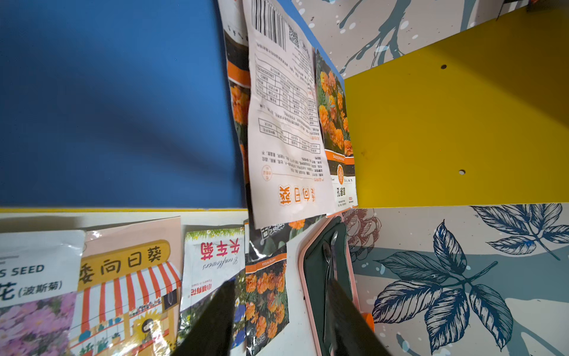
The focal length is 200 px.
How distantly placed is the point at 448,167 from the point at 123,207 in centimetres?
31.1

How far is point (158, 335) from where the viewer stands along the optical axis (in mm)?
198

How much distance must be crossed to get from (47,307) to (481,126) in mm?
425

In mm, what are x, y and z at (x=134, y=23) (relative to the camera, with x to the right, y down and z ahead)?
(-61, -59, 83)

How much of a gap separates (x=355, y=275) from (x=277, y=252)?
0.45 metres

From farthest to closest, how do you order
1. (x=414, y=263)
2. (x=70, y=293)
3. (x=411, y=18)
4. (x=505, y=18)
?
(x=414, y=263) → (x=411, y=18) → (x=505, y=18) → (x=70, y=293)

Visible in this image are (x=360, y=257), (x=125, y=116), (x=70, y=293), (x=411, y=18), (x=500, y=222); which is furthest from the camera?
(x=360, y=257)

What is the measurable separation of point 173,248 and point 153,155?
17.3 cm

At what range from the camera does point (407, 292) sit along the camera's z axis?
588 mm

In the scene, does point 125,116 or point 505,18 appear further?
point 505,18

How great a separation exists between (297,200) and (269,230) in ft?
0.11

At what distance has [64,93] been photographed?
0.210ft

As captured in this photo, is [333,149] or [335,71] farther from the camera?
[335,71]

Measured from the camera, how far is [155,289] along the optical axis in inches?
7.89

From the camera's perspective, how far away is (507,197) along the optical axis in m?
0.21

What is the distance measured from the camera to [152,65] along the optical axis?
8.7 cm

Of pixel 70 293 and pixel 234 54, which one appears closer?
pixel 234 54

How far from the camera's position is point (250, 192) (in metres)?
0.12

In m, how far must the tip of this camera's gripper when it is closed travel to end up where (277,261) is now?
0.28

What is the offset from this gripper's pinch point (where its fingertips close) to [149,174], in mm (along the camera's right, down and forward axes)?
(-53, -50, -14)

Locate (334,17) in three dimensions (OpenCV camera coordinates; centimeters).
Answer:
(10.8, -29.7, 40.5)

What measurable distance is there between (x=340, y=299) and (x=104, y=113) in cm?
10.9

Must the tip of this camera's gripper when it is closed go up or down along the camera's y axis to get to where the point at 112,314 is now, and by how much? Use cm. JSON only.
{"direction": "down", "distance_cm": 6.4}

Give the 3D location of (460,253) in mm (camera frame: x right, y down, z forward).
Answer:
(478, 198, 529)

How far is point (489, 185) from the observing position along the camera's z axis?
218mm

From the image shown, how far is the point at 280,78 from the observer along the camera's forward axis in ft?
0.52

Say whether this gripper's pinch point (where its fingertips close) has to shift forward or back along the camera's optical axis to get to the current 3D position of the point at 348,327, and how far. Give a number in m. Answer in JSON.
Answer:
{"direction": "back", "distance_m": 0.029}
